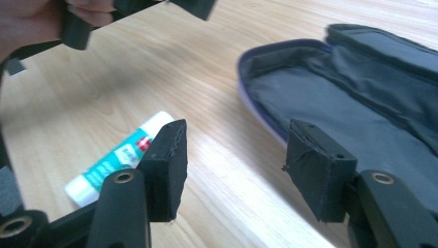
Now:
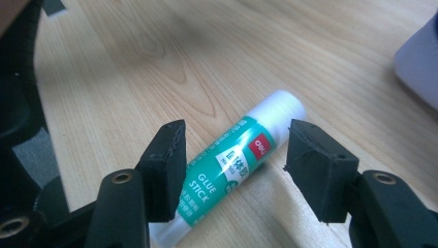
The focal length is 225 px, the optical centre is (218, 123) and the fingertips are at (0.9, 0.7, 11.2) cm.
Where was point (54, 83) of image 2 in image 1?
[14, 123]
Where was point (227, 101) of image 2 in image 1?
[138, 122]
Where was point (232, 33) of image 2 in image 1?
[148, 77]
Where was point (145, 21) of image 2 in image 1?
[87, 73]
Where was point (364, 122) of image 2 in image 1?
[222, 127]
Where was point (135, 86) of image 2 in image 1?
[77, 119]
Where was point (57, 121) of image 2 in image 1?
[15, 150]
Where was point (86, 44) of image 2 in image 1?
[40, 94]
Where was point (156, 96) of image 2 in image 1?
[91, 125]
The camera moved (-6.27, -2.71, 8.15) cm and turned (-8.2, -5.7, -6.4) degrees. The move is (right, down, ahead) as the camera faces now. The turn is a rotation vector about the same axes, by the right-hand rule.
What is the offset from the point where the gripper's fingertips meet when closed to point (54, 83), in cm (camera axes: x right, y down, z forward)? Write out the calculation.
In image 1: (14, 123)
Lens distortion: small, but the parallax is too slight for a reliable depth
Depth by eye ≈ 18.2 cm
Right of the camera = (x - centre x) * depth / focal length = (54 - 218) * 18.2 / 225 = -13.3 cm
Down from the camera = (y - centre y) * depth / focal length = (83 - 123) * 18.2 / 225 = -3.2 cm
From the fingertips = (right, down, depth) - fingertips = (-13.3, -3.2, 18.2) - (0.9, 0.7, 11.2) = (-14.2, -3.9, 7.0) cm
Between the fingers? no
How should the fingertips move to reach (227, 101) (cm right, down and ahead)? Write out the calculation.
In image 1: (138, 122)
Lens distortion: small
Without the rotation = (138, 122) rotated by (8.2, 5.7, 6.4) degrees = (164, 83)
Parallax in x = 164 - 227 = -63 px
Pixels from centre = 164 - 218 = -54 px
Depth = (focal length * move right - pixels from centre * move ahead) / parallax = (225 * (-6.27) - (-54) * 8.15) / (-63) = (-1410.75 - (-440.1)) / (-63) = -970.65 / (-63) = 15.4 cm
Right of the camera = (x - centre x) * depth / focal length = (227 - 218) * 15.4 / 225 = 0.6 cm
Down from the camera = (y - centre y) * depth / focal length = (101 - 123) * 15.4 / 225 = -1.5 cm
From the fingertips = (right, down, depth) - fingertips = (0.6, -1.5, 15.4) - (0.9, 0.7, 11.2) = (-0.3, -2.2, 4.2) cm
Between the fingers? no
